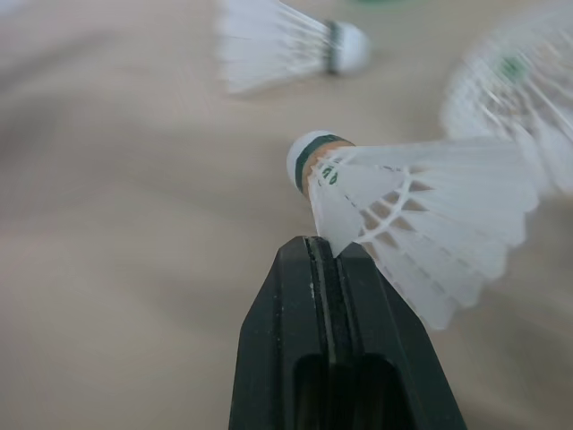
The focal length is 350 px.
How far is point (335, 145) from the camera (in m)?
0.127
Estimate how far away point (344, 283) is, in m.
0.069
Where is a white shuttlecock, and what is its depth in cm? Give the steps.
Pixel: (436, 210)
Edge pixels: (343, 139), (505, 260)
Span in the image = sqrt((505 - 343)^2 + (260 - 139)^2) = 202 px
True span ≈ 6.7 cm
Depth = focal length * true span / span in the image = 350 * 6.7 / 202 = 11.6 cm
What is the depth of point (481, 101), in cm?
15.4
